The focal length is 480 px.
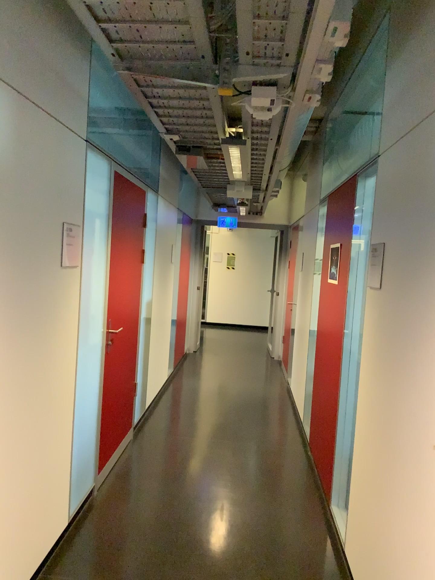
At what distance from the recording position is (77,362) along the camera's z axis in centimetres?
261

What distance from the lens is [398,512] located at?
1716 millimetres

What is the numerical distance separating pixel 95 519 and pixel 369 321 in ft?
6.39

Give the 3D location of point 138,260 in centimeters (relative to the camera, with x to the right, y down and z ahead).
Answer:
(-58, -17, 357)

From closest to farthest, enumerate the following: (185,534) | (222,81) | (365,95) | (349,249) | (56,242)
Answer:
(222,81) → (56,242) → (185,534) → (349,249) → (365,95)

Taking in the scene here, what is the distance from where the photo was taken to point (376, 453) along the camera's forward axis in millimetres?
2096

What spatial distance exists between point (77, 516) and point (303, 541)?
4.29 ft

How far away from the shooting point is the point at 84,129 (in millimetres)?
2480

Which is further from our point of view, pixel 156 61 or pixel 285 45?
pixel 156 61

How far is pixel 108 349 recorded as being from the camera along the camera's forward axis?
132 inches

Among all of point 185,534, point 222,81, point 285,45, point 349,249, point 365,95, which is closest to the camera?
point 285,45

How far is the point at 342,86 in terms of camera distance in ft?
13.6

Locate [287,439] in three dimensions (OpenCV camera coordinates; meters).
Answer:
(0.63, 1.38, 4.27)

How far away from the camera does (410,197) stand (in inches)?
75.0

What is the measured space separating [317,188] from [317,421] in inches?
91.4

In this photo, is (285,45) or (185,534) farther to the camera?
(185,534)

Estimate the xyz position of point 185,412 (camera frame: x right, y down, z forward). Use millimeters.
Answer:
(-308, 1285, 4816)

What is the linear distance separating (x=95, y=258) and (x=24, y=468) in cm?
122

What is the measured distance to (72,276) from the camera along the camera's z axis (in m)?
2.42

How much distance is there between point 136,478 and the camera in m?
3.35

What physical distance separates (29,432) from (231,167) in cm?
245

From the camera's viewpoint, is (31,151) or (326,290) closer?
(31,151)

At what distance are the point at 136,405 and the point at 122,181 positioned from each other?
2175 mm
